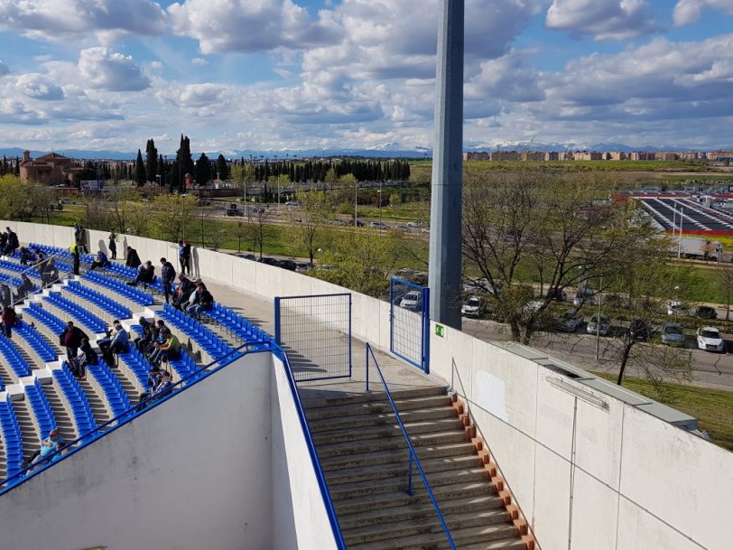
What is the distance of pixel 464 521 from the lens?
9494 mm

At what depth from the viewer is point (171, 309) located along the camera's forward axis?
16.2 meters

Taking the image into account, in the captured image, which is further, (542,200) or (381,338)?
(542,200)

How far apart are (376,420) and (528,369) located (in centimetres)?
269

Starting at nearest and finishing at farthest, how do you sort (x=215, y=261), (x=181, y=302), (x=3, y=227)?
(x=181, y=302) < (x=215, y=261) < (x=3, y=227)

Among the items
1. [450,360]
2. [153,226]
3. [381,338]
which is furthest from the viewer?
[153,226]

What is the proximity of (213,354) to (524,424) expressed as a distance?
598 centimetres

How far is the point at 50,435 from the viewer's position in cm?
1116

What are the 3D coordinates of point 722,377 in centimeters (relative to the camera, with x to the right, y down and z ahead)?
(1470, 424, 2839)

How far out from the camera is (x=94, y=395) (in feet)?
44.9

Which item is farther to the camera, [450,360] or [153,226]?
[153,226]

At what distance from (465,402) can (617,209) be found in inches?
550

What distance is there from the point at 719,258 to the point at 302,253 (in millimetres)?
33136

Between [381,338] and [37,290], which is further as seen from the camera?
[37,290]

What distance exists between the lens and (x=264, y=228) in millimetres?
71065

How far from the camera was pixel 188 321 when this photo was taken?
48.3 ft

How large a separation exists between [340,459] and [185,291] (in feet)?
25.7

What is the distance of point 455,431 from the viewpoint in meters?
10.7

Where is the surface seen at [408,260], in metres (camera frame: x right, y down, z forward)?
(2.06, -0.73, 32.89)

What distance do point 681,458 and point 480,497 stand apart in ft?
11.6

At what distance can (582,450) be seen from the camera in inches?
330

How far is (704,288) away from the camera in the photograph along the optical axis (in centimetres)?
4467

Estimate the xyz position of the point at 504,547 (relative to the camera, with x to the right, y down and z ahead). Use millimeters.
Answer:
(1883, 3757, 9289)
